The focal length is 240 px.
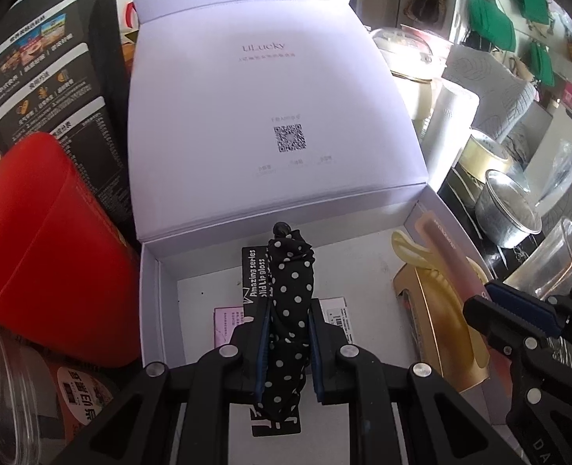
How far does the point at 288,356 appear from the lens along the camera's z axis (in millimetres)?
103

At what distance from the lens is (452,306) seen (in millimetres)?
126

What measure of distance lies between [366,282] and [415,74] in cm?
20.6

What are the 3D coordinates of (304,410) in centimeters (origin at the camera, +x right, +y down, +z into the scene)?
(1.2, 11.5, 12.4)

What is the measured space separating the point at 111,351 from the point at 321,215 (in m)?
0.173

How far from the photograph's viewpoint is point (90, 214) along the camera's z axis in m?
0.093

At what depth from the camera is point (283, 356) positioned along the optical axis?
10.2cm

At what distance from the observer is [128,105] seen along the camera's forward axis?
0.141 metres

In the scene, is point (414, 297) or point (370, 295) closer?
point (414, 297)

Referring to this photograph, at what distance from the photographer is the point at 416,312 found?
14.0 centimetres

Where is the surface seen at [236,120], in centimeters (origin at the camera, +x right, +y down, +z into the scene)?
(-3.3, -7.5, 14.7)

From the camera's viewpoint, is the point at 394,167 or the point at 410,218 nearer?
the point at 394,167

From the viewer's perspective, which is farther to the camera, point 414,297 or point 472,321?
point 414,297

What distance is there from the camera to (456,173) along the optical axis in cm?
28.2

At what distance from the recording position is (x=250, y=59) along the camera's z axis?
0.492 ft

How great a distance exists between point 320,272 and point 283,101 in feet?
0.429

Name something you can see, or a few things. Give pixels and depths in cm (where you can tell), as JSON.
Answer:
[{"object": "open lavender box", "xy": [162, 314], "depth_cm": 13.2}, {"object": "gold card", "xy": [440, 291], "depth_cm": 13.3}, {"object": "red pouch", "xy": [40, 244]}, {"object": "black bag", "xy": [44, 79]}, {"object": "black lip gloss box", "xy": [254, 275], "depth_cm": 14.6}, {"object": "small pink packet", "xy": [228, 322]}]

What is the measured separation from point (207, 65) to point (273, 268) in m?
0.158
